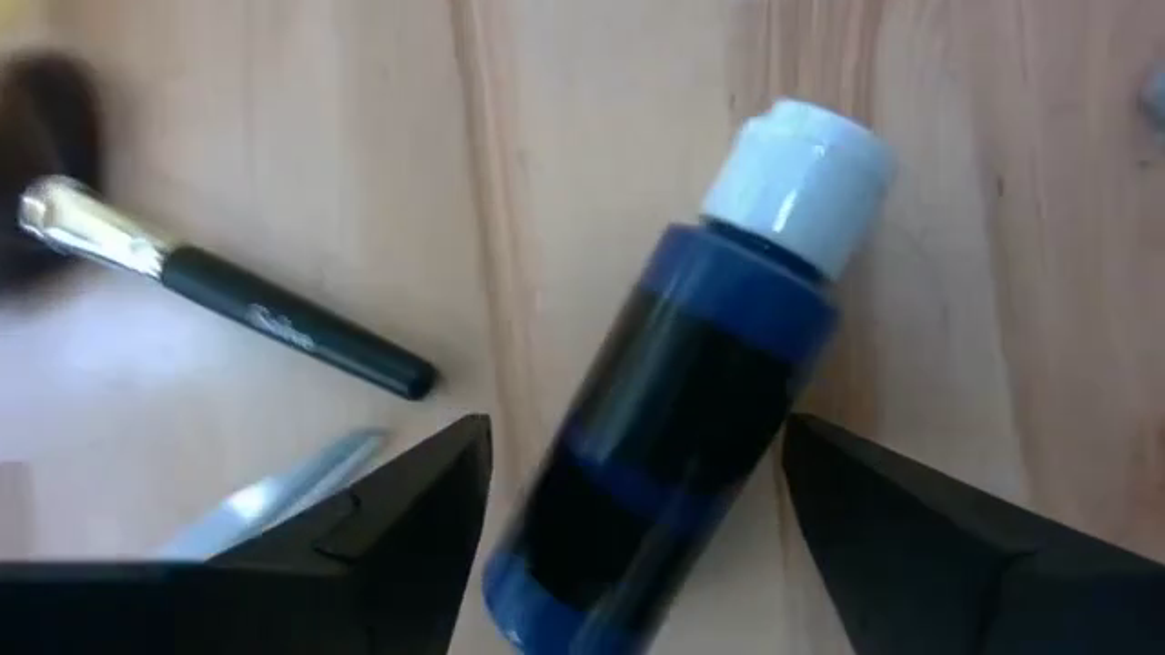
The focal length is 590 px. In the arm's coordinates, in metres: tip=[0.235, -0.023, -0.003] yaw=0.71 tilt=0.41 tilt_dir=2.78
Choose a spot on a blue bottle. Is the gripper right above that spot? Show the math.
Blue bottle: pixel (721, 328)
Spot straight below the gripper: (642, 435)
Error right in the image ≈ 0.015 m
Error up in the image ≈ 0.020 m
Image right, in the arm's axes = (cos(yaw), sin(yaw)) = (cos(0.71), sin(0.71)) = (0.758, 0.652)
Image up, in the arm's axes = (-sin(yaw), cos(yaw)) = (-0.652, 0.758)
Move = error right × image right + error up × image up = 0.015 × (0.758, 0.652) + 0.020 × (-0.652, 0.758) = (-0.002, 0.025) m
Target = tip + move = (0.235, -0.023) + (-0.002, 0.025) = (0.233, 0.002) m
Distance to move = √((-0.002)² + 0.025²) = 0.025 m
Lined up (within 0.02 m)? 0.025 ≥ 0.02, so no
